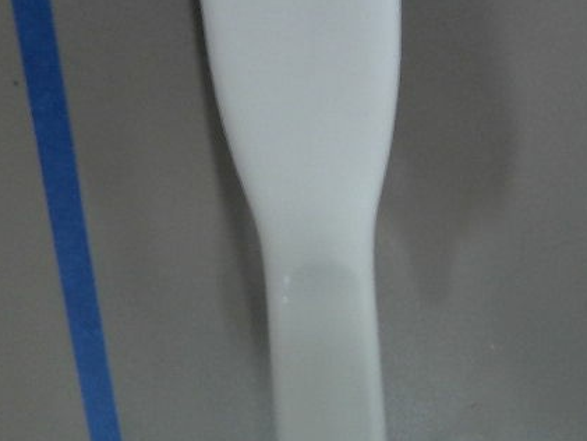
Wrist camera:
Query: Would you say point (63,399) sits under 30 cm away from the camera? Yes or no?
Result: Yes.
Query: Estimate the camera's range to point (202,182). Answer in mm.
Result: Somewhere near 186 mm.
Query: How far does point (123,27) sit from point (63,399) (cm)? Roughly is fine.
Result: The distance is about 12 cm.
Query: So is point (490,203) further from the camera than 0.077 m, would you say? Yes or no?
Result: Yes.
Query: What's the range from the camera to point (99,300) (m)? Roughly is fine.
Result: The camera is 0.20 m from point (99,300).
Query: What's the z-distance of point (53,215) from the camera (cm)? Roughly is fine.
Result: Around 19 cm.
